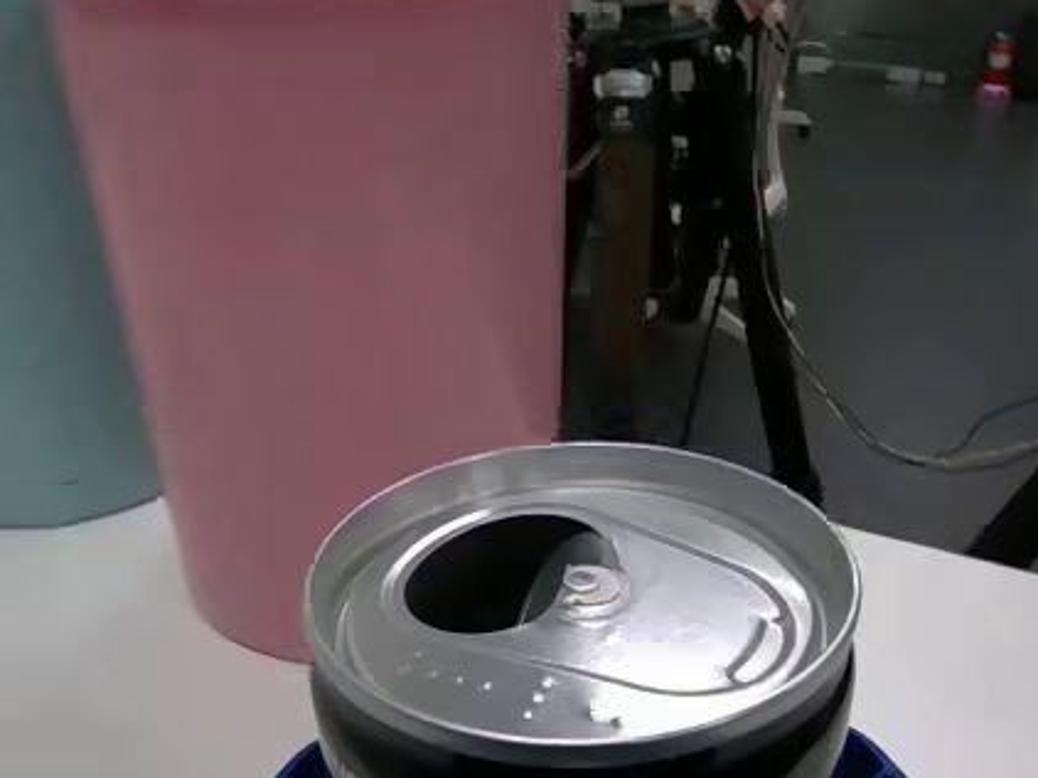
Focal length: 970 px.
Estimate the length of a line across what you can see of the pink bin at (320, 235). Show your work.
Real span ≈ 13.7 cm
Edges: (125, 308), (560, 291)
Span in the image = √((560 − 125)² + (308 − 291)²) = 435 px
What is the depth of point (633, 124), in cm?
72.5
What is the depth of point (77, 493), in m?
0.406
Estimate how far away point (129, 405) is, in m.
0.404
